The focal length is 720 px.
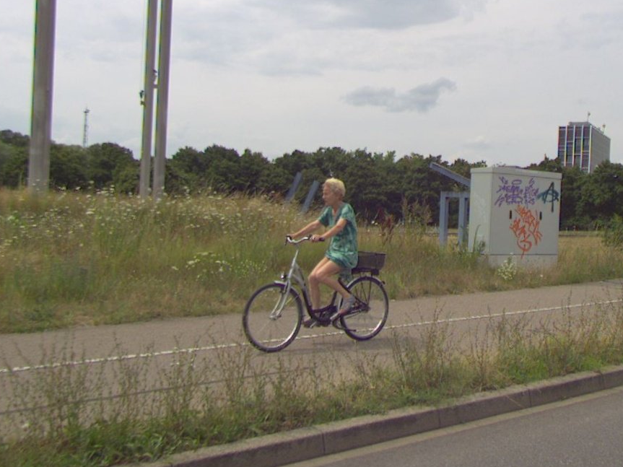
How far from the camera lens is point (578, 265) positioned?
507 inches

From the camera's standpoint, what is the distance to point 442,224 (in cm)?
1495

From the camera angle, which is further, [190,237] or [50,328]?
[190,237]

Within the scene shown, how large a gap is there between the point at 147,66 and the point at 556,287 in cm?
1447

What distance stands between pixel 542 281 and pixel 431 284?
2407 mm

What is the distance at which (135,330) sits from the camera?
7.79 metres

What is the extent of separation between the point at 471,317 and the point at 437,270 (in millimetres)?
3732

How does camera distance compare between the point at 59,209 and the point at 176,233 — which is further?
the point at 59,209

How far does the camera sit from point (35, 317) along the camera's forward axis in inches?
320

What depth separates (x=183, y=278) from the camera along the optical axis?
9.73m

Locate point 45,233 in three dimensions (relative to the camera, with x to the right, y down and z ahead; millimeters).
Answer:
(-4198, -4, 11917)

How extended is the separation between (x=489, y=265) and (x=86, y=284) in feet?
20.9

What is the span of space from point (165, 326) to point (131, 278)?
2428 mm

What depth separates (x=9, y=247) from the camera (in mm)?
12110

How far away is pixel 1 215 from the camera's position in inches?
526

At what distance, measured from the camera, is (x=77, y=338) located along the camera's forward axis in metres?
7.37

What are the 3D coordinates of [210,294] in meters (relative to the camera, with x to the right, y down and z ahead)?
(-1.25, 0.75, 9.27)

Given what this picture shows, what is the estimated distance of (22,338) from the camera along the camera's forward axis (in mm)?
7303

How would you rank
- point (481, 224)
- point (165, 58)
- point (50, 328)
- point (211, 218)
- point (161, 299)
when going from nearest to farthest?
point (50, 328) < point (161, 299) < point (481, 224) < point (211, 218) < point (165, 58)

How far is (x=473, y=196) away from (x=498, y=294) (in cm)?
379

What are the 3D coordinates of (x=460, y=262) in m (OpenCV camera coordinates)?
(2.78, 0.52, 13.13)

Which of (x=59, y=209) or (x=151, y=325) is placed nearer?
(x=151, y=325)

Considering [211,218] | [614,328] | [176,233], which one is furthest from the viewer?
[211,218]
